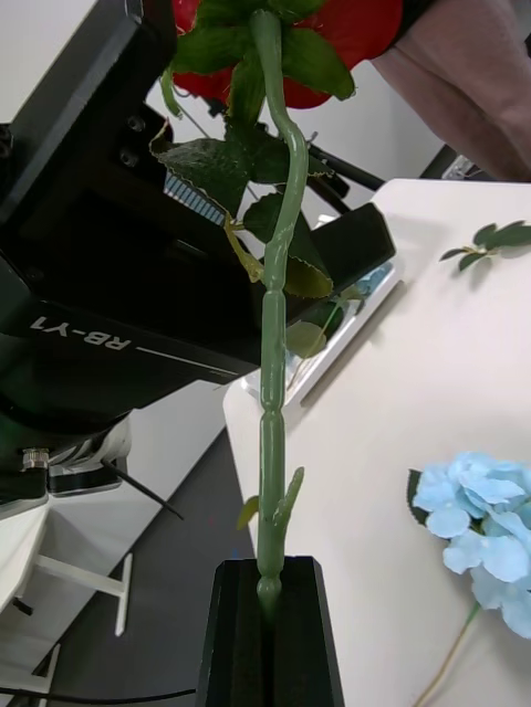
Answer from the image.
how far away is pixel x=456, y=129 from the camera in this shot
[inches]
About 57.8 inches
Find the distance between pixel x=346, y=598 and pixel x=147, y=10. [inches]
About 23.4 inches
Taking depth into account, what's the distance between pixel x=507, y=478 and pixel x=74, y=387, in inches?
About 14.7 inches
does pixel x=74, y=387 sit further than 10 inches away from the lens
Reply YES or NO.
NO
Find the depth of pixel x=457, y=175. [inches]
About 84.6 inches
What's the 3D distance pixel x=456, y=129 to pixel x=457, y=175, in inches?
About 29.9 inches
